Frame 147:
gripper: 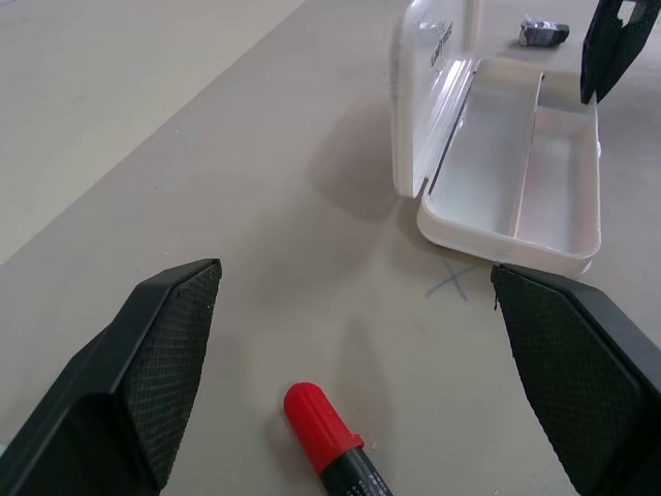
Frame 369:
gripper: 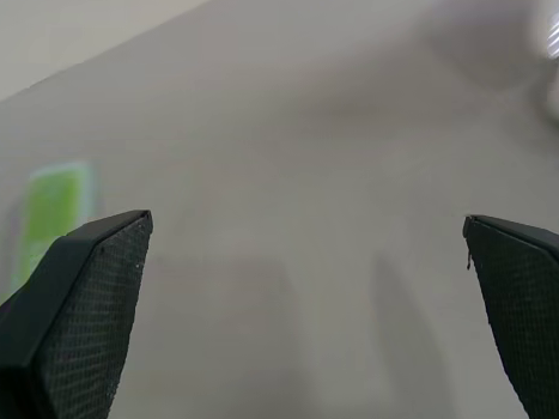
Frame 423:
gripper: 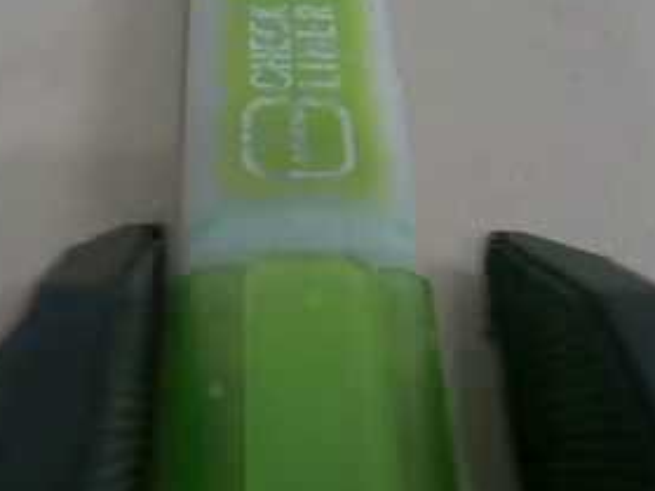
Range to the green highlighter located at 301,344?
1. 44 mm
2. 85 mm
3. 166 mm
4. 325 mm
2. 85 mm
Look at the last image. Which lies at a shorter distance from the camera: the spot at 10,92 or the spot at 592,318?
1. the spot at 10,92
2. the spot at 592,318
2. the spot at 592,318
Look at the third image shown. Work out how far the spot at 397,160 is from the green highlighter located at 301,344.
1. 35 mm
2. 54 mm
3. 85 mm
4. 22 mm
4. 22 mm
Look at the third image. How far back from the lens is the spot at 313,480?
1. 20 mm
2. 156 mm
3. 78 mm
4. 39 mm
3. 78 mm
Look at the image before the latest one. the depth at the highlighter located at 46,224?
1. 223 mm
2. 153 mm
2. 153 mm
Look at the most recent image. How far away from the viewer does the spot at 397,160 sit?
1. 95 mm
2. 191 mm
1. 95 mm
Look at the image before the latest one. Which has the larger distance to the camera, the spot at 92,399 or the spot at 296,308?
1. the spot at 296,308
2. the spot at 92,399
1. the spot at 296,308
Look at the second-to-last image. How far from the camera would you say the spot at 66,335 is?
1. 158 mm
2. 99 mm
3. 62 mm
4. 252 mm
3. 62 mm
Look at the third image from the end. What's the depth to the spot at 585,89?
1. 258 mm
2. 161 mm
1. 258 mm
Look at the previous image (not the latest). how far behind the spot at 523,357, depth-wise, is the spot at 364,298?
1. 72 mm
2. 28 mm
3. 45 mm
1. 72 mm
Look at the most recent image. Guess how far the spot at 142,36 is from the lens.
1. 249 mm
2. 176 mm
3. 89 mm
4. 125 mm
4. 125 mm
